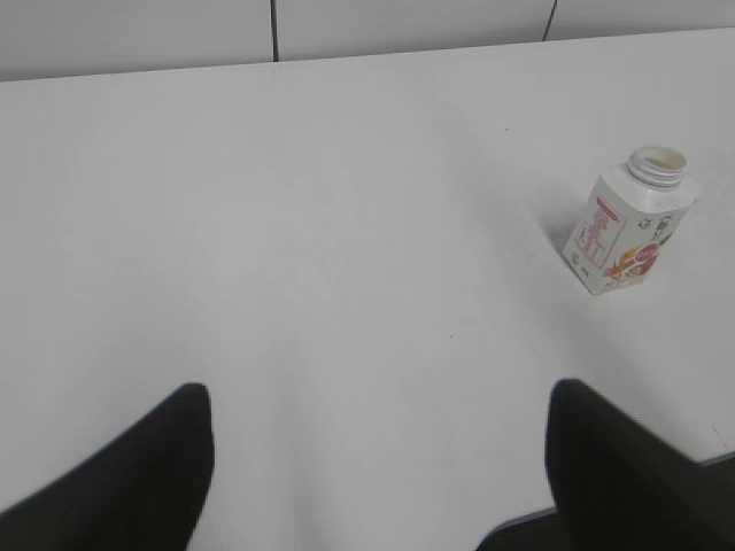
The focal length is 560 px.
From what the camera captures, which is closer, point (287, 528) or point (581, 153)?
point (287, 528)

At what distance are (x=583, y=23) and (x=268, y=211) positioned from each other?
540 mm

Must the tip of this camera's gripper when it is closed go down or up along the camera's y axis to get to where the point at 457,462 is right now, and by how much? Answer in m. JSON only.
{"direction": "down", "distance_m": 0.093}

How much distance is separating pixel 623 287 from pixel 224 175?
36.5 cm

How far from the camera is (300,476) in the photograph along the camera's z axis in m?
0.344

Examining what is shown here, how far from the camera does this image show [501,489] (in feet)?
1.134

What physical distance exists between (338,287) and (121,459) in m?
0.360

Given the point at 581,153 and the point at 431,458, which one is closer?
the point at 431,458

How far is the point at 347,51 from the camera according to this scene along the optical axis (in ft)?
2.331

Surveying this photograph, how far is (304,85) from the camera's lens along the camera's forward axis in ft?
2.135

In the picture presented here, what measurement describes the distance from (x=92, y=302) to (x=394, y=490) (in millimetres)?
260

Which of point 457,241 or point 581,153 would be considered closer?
point 457,241

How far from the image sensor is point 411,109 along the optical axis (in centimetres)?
63.0

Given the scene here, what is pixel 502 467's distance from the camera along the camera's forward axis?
0.355 m

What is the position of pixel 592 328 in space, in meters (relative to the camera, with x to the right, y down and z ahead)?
(0.172, 0.055, 0.434)

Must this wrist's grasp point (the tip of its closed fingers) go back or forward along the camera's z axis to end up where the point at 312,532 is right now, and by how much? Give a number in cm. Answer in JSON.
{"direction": "forward", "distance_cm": 20.4}

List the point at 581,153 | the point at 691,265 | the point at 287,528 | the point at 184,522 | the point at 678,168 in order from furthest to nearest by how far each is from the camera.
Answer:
the point at 581,153 → the point at 691,265 → the point at 678,168 → the point at 287,528 → the point at 184,522

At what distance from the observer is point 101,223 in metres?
0.481

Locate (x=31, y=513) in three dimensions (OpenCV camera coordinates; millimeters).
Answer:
(-44, 34, 74)

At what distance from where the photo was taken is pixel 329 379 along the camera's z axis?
1.282 feet

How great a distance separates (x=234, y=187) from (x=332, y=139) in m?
0.120

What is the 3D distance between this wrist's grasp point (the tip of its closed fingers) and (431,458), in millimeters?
257

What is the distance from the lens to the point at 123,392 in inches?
14.81

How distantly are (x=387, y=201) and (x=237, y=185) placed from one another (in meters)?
0.141

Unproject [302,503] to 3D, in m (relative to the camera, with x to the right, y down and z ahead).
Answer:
(-0.038, 0.145, 0.334)

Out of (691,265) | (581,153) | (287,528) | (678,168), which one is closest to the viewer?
(287,528)

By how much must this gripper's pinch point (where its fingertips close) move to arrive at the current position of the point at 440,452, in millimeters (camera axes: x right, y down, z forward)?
(43, 89, 239)
